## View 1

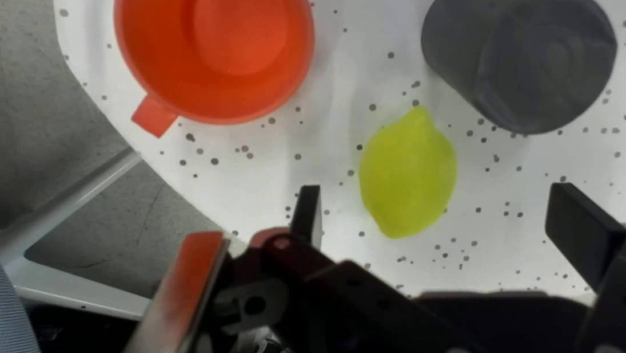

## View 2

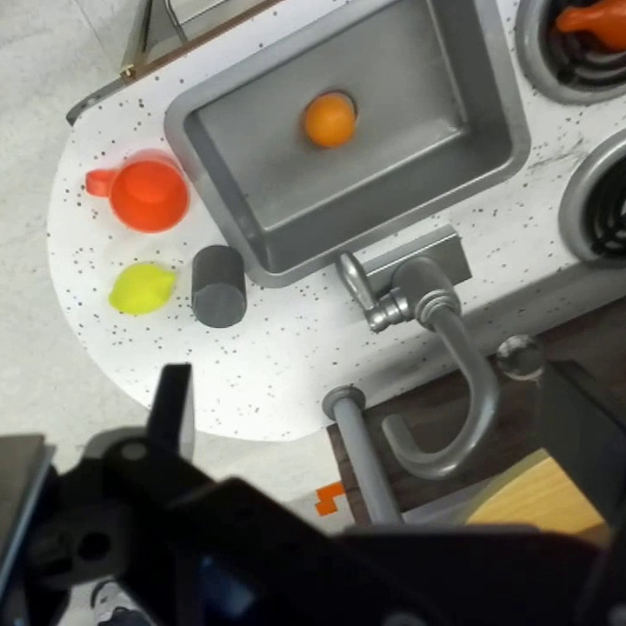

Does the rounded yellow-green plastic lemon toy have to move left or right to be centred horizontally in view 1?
Left
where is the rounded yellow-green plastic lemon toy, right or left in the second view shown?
Left
